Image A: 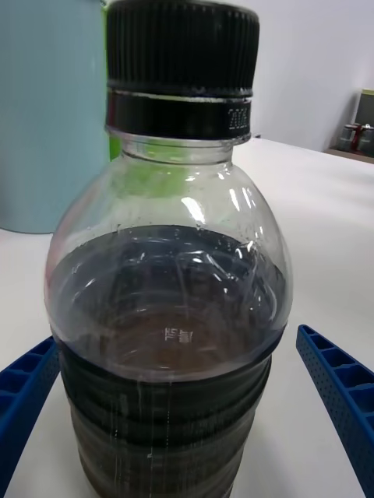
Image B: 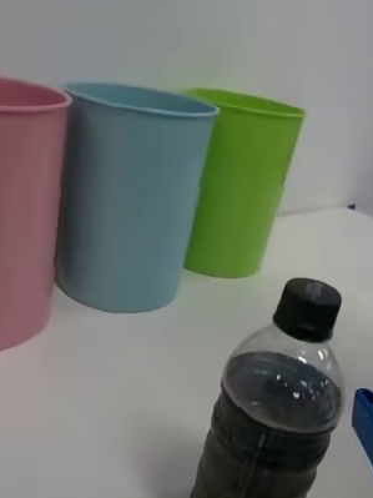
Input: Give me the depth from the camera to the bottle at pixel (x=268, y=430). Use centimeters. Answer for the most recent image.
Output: From where the picture was taken, the bottle at pixel (x=268, y=430) is about 25.1 centimeters away.
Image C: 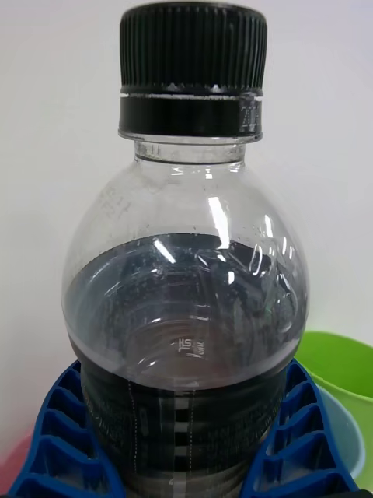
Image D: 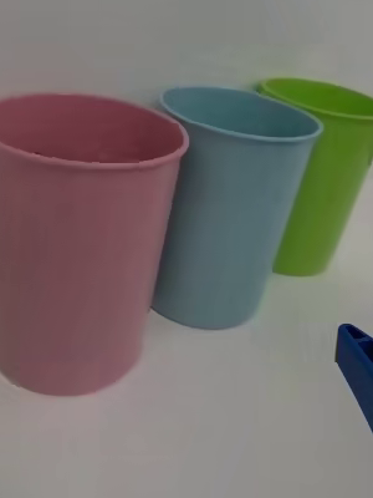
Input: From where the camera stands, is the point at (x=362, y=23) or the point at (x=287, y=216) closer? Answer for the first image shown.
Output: From the camera's viewpoint, the closer of the point at (x=362, y=23) and the point at (x=287, y=216) is the point at (x=287, y=216).
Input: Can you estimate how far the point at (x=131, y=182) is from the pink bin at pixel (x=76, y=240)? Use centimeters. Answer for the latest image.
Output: distance from the pink bin at pixel (x=76, y=240) to the point at (x=131, y=182) is roughly 5.9 centimeters
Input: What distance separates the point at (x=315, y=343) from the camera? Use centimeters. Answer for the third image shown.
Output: The range from the camera to the point at (x=315, y=343) is 48.7 centimeters.
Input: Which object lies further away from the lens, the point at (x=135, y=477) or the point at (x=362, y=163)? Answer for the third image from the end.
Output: Of the two, the point at (x=135, y=477) and the point at (x=362, y=163), the farther is the point at (x=362, y=163).
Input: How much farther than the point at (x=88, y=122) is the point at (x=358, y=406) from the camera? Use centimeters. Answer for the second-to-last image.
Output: Relative to the camera, the point at (x=358, y=406) is deeper than the point at (x=88, y=122) by 9.9 centimeters.
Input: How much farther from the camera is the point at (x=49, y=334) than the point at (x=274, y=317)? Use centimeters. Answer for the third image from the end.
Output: The difference in camera distance, the point at (x=49, y=334) minus the point at (x=274, y=317), is 22.8 centimeters.
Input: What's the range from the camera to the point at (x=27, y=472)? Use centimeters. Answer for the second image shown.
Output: The camera's distance to the point at (x=27, y=472) comes out to 33.7 centimeters.
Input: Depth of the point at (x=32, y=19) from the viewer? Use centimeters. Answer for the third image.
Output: The point at (x=32, y=19) sits 23.9 centimeters from the camera.
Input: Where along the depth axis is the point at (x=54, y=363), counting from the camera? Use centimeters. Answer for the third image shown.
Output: The point at (x=54, y=363) has a depth from the camera of 27.1 centimeters.
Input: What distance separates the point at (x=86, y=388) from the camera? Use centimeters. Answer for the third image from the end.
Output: The point at (x=86, y=388) sits 42.6 centimeters from the camera.
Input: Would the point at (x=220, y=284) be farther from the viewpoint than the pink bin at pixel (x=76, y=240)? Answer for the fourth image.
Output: yes
